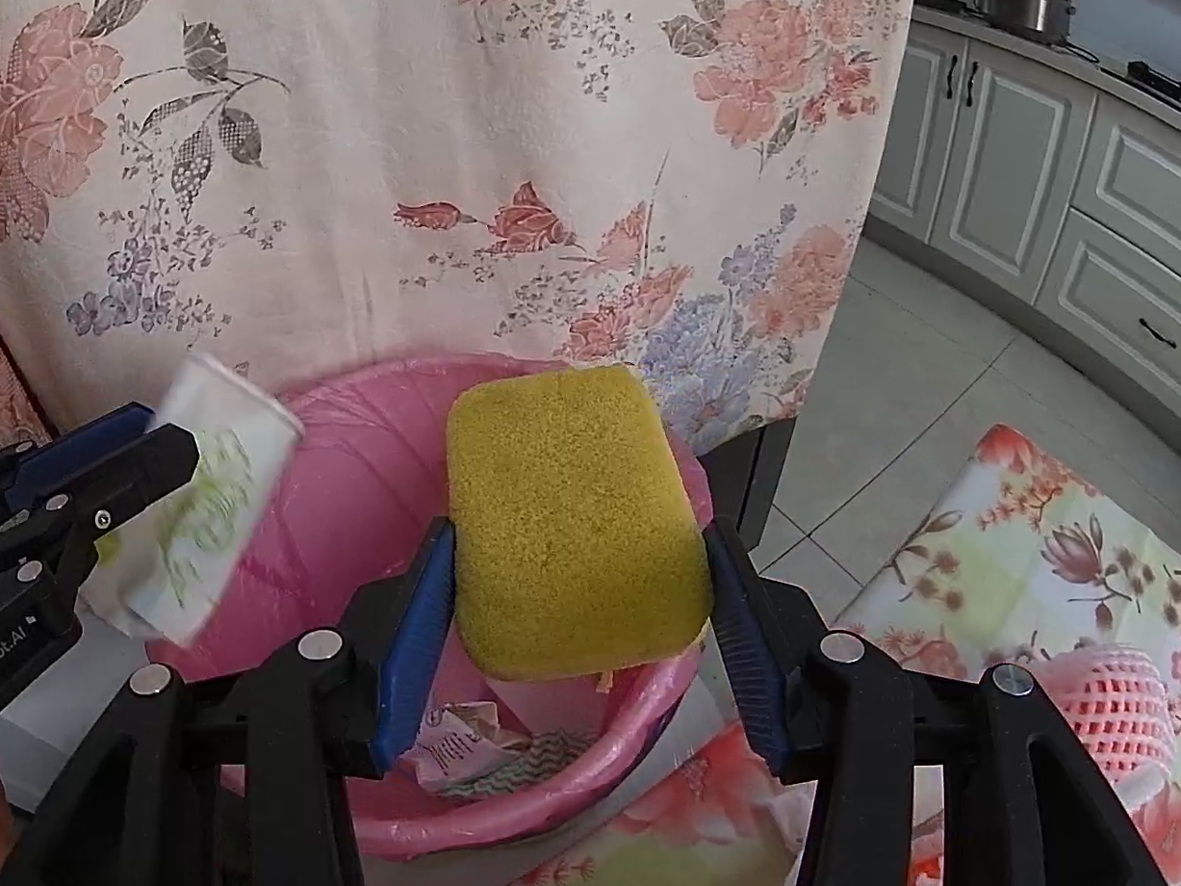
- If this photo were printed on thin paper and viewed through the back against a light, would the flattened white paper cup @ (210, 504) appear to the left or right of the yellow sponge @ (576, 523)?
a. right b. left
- a.
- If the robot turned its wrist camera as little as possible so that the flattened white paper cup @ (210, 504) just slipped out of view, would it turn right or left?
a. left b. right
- b.
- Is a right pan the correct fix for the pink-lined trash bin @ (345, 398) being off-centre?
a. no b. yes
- a.
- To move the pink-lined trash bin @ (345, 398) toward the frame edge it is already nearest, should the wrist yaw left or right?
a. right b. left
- a.
